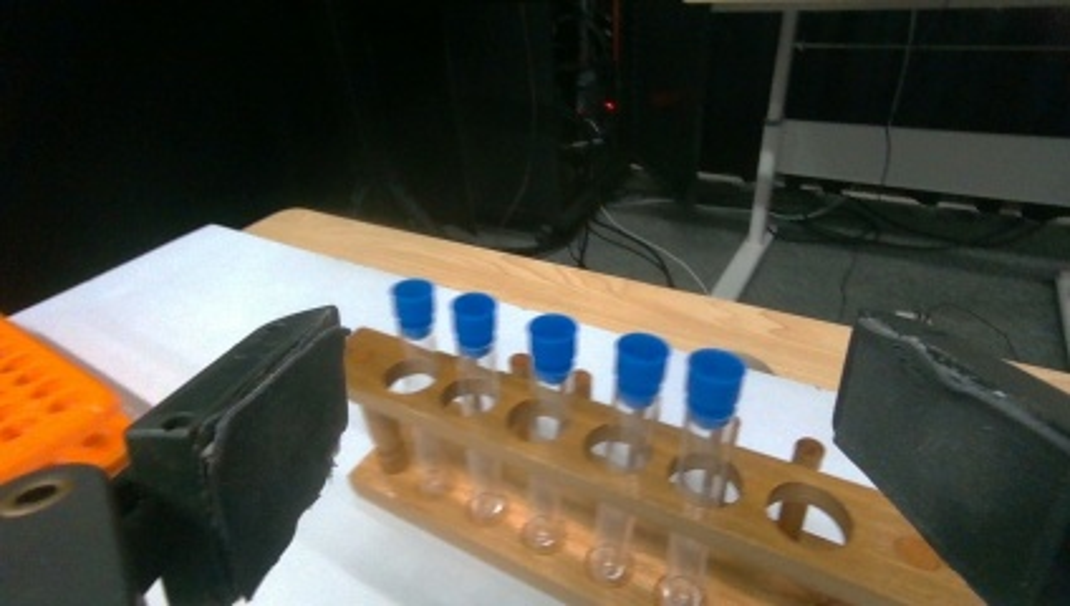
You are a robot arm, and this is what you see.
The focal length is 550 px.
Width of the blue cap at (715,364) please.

0.6 in

